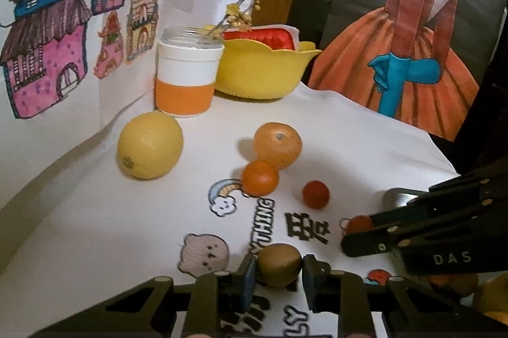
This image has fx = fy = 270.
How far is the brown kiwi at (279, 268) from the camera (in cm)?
15.8
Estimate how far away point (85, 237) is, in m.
0.152
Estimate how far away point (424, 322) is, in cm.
6.2
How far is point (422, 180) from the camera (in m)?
0.332
